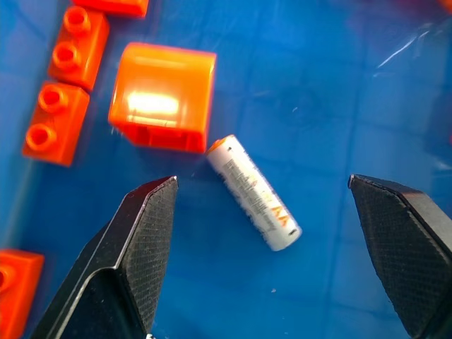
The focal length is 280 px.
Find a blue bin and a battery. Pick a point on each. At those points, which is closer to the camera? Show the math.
Blue bin: pixel (339, 106), depth ≈ 14.6 cm
Battery: pixel (253, 193), depth ≈ 12.2 cm
Compare the depths: 12.2 < 14.6
Answer: battery
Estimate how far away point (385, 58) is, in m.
0.15
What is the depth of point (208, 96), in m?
0.11
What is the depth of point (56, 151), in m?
0.12
